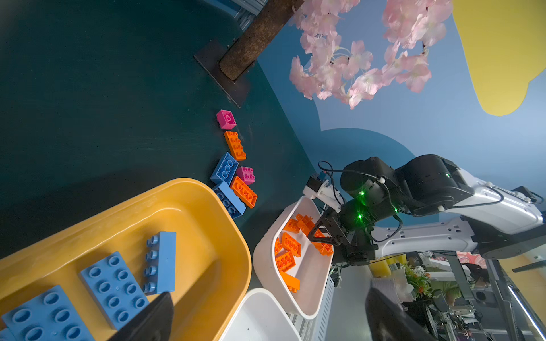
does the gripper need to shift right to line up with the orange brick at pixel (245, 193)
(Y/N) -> N.
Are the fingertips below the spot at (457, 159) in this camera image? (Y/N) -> Y.
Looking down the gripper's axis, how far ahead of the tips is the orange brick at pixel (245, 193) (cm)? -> Still 28.4 centimeters.
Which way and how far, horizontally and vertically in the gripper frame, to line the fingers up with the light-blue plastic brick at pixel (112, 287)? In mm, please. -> You'd move 151 millimeters to the left and 77 millimeters down.
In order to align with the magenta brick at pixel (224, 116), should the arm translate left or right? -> That's left.
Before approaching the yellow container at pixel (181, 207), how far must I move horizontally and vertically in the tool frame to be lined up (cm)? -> To line the gripper up with the yellow container at pixel (181, 207) in its own frame, it should move 12.5 centimeters to the left and 6.2 centimeters down.
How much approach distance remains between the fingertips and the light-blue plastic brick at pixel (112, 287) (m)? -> Around 0.068 meters to go.
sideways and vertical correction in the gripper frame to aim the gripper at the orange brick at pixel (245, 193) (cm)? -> In the end effector's frame, pointing the fingers straight at the orange brick at pixel (245, 193) calls for a shift of 4.3 centimeters to the left and 9.9 centimeters down.
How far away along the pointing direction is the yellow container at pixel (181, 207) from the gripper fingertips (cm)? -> About 17.8 centimeters along the axis.
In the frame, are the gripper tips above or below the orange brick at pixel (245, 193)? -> In the frame, the gripper tips are below the orange brick at pixel (245, 193).
